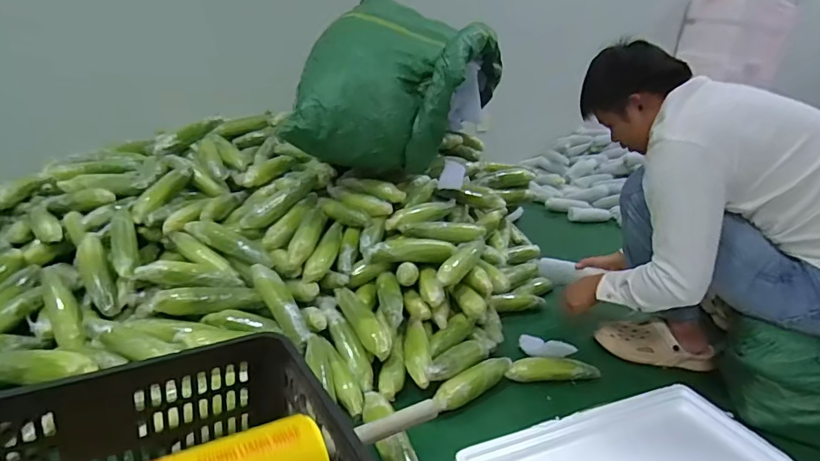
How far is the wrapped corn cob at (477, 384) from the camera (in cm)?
103.8
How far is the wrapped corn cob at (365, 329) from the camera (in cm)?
109.9
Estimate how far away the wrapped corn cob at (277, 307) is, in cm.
107.1
